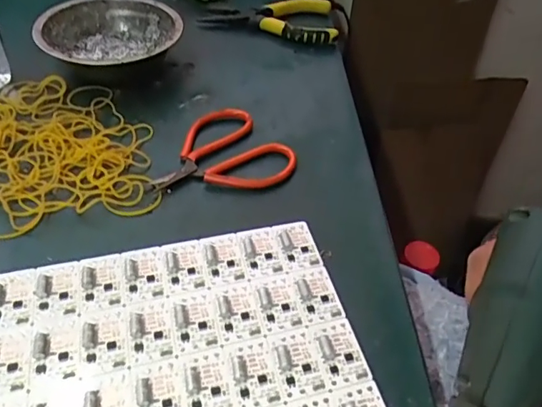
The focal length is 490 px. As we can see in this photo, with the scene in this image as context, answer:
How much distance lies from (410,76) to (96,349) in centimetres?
80.0

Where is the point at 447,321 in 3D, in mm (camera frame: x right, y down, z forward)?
(160, 107, 444)

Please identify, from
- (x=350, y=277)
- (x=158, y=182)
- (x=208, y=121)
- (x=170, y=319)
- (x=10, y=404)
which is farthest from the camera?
(x=208, y=121)

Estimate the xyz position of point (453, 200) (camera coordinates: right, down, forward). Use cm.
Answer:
(39.2, -0.6, 104.4)

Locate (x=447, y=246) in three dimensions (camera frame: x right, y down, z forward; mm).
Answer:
(411, 100, 1136)

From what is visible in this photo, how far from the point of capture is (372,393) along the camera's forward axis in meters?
0.268

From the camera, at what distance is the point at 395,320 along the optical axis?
0.301 meters

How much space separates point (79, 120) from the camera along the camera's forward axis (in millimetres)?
406

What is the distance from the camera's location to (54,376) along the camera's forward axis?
0.264m

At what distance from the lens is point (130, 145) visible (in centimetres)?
39.0

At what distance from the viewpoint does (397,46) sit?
813mm

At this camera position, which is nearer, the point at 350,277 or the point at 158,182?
the point at 350,277

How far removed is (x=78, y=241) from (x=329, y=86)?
0.856 ft

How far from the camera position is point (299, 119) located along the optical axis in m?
0.434

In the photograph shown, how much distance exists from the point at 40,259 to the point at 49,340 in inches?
2.43

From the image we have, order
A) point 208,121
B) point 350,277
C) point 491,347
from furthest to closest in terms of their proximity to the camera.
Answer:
point 208,121
point 350,277
point 491,347

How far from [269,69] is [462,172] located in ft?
2.121

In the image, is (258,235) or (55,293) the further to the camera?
(258,235)

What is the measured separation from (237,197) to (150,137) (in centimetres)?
9.4

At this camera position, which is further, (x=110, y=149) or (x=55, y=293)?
(x=110, y=149)

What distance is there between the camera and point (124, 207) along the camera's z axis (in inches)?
13.88

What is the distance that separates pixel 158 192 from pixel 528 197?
3.197 ft

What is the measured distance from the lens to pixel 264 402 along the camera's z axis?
26.2 cm
